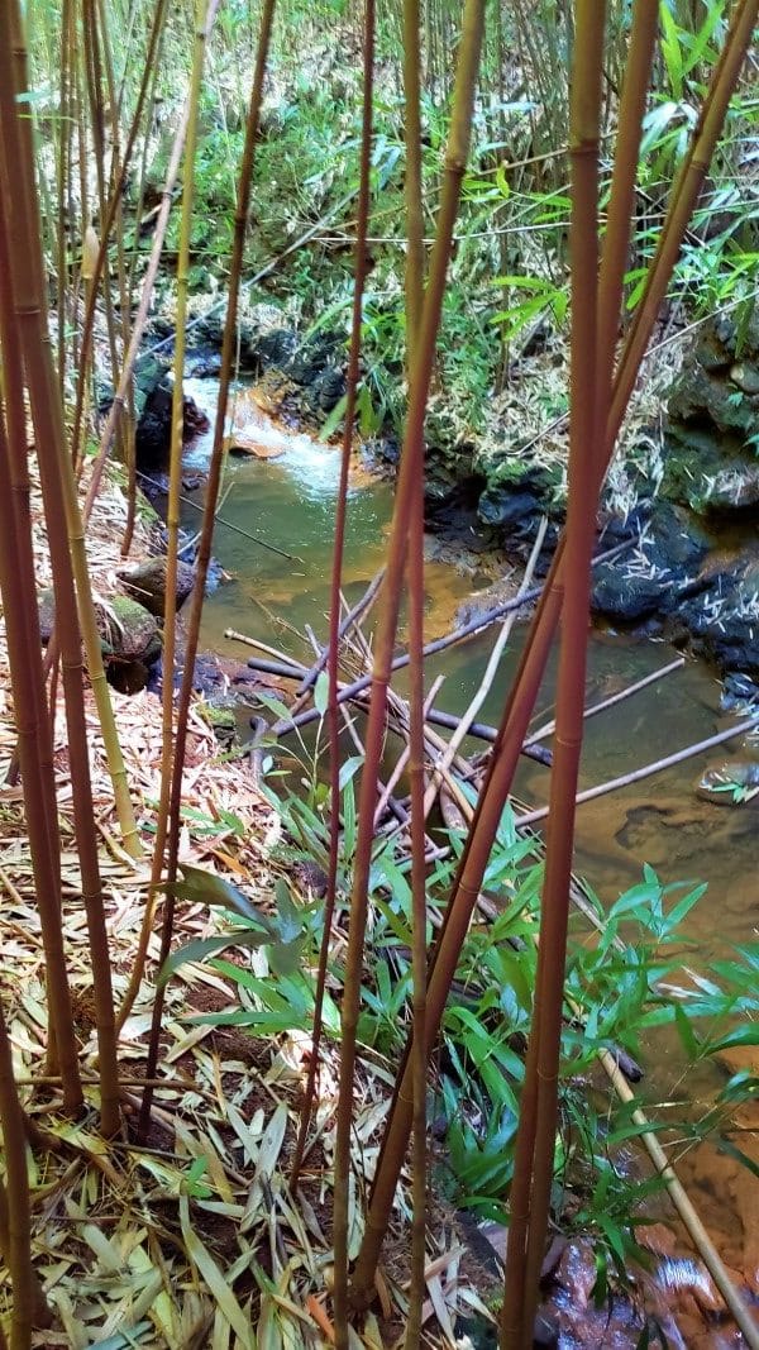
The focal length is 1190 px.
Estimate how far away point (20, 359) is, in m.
1.096
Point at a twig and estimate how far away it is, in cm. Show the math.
Pixel: (612, 699)
Edge pixels: (524, 743), (683, 662)
Size in pixels = sqrt((683 - 524)^2 + (743 - 662)^2) = 178 px
Physical size ≈ 34.9 cm
Distance from the camera = focal length * physical size / size in pixels = 1190 * 34.9 / 178 = 233.3 cm
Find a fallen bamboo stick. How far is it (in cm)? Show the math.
Pixel: (452, 635)
Edge pixels: (253, 667), (630, 545)
Size in pixels = sqrt((630 - 253)^2 + (667 - 545)^2) = 396 px
Physical size ≈ 88.6 cm
Distance from the camera = focal length * physical size / size in pixels = 1190 * 88.6 / 396 = 266.2 cm
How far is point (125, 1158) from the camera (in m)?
1.344
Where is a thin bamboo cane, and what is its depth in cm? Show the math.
Pixel: (567, 700)
Edge pixels: (530, 1343), (596, 0)
Size in pixels = sqrt((596 - 530)^2 + (1343 - 0)^2) = 1345 px
Physical size ≈ 114.2 cm
Distance from the camera = focal length * physical size / size in pixels = 1190 * 114.2 / 1345 = 101.0 cm
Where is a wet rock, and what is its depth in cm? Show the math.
Pixel: (114, 628)
Edge pixels: (39, 606), (160, 642)
Size in pixels = sqrt((160 - 39)^2 + (642 - 606)^2) = 126 px
Physical size ≈ 27.6 cm
Distance from the camera = focal length * physical size / size in pixels = 1190 * 27.6 / 126 = 260.7 cm
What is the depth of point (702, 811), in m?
2.999
